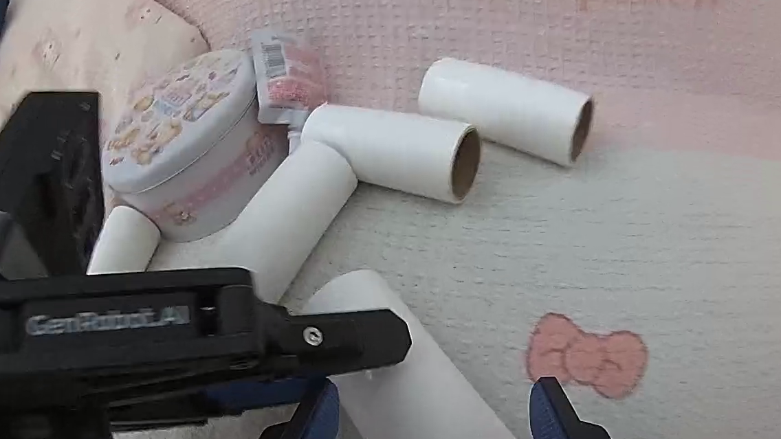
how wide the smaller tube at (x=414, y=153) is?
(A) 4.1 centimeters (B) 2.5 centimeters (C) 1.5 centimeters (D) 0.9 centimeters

(A)

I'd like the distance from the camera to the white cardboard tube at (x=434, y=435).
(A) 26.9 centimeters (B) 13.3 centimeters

(B)

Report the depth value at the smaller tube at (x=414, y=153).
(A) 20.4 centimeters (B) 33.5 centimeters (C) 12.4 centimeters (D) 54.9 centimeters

(A)

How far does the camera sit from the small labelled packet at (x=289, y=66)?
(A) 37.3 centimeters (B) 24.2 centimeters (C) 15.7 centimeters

(B)

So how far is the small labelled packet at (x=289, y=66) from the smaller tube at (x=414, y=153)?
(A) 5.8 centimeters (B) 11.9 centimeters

(B)

